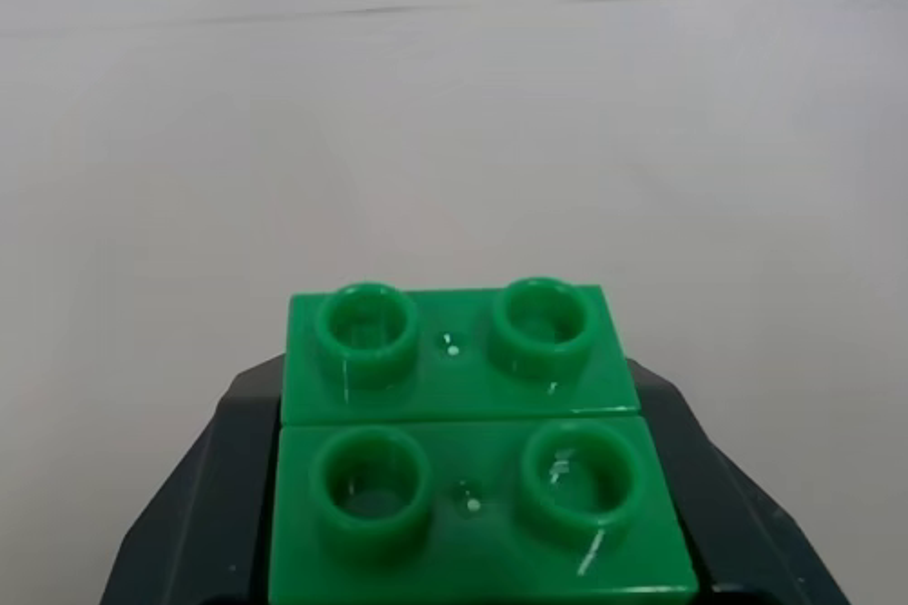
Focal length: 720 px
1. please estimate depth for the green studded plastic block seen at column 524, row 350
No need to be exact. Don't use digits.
Seven centimetres.
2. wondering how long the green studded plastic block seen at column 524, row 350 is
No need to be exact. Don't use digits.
Three centimetres.
